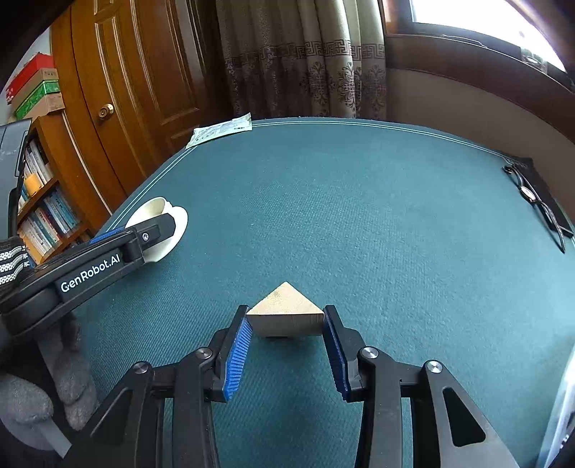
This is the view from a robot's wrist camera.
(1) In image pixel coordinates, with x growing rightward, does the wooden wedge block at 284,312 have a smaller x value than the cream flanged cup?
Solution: no
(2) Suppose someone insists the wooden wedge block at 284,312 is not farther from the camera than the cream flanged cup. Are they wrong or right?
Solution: right
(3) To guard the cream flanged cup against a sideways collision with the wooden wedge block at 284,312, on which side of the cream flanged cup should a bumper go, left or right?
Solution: right
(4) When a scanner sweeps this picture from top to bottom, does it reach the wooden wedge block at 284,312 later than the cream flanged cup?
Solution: yes
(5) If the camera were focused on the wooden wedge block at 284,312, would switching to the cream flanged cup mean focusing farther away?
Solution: yes
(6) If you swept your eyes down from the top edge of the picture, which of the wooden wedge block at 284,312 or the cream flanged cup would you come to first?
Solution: the cream flanged cup
